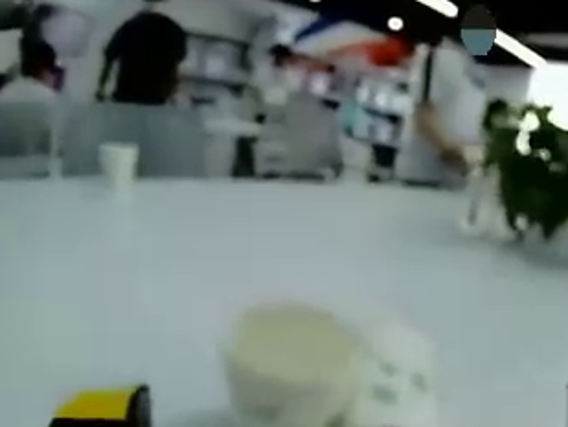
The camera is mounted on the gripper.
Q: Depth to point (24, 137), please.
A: 1510 millimeters
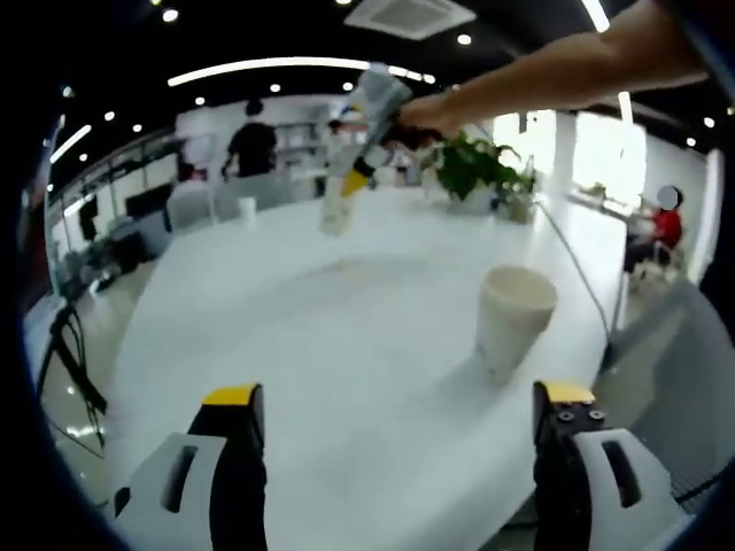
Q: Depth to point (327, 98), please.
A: 4142 millimeters
